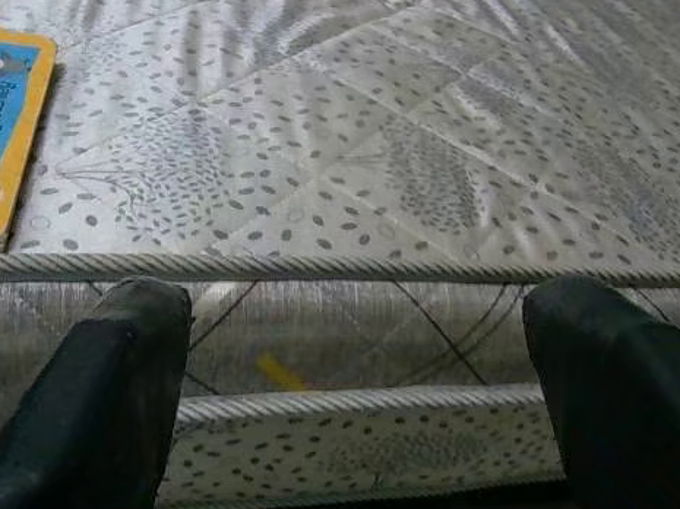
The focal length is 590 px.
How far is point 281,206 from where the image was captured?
307 millimetres

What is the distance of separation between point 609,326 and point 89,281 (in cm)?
22.1

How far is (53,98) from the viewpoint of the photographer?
0.33 meters

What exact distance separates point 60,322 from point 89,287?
0.062 feet

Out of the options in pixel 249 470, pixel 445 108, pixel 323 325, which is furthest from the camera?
pixel 445 108

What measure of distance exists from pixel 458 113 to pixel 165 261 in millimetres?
241

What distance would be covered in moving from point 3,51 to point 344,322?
0.795ft

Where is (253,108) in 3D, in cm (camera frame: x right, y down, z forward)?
(-5.3, -8.9, 36.5)

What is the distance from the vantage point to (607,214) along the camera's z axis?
369mm

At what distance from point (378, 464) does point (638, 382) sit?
29.7cm

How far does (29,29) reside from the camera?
14.73 inches

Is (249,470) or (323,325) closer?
(323,325)

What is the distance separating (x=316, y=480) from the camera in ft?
1.14

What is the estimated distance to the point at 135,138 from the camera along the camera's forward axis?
320 mm

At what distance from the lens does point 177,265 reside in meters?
0.26

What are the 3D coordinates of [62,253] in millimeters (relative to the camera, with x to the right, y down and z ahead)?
(-120, 0, 253)

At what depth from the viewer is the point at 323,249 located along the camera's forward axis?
11.56 inches

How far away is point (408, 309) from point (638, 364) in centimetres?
21.9

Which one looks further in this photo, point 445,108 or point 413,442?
point 445,108

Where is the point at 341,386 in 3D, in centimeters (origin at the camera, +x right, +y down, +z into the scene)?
(0.1, 6.6, 29.7)

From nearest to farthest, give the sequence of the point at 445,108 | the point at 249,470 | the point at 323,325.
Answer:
the point at 323,325 < the point at 249,470 < the point at 445,108

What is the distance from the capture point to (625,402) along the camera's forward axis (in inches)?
2.92

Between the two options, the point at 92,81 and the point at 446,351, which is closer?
the point at 446,351
